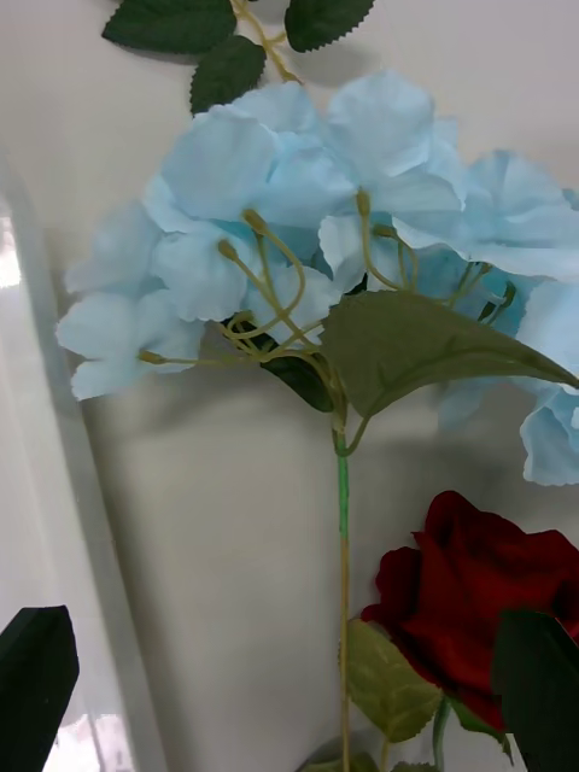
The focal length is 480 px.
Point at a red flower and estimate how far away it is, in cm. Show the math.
Position in the image: (446, 607)
Opposite edges: (418, 671), (538, 533)
Size in the image = √((538 - 418)² + (671 - 533)²) = 183 px
Real size ≈ 7.6 cm
Depth = focal length · real size / size in the image = 480 · 7.6 / 183 = 19.9 cm
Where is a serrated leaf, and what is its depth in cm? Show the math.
Position in the image: (379, 679)
Opposite edges: (349, 649), (424, 725)
Size in the image = √((424 - 349)² + (725 - 649)²) = 107 px
Real size ≈ 4.4 cm
Depth = focal length · real size / size in the image = 480 · 4.4 / 107 = 19.7 cm
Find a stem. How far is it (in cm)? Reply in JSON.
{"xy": [338, 436], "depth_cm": 22.3}
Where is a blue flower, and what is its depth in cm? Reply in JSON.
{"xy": [111, 335], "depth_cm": 17.0}
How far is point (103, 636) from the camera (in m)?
0.16
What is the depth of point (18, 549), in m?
0.19
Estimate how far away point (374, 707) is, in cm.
20.2
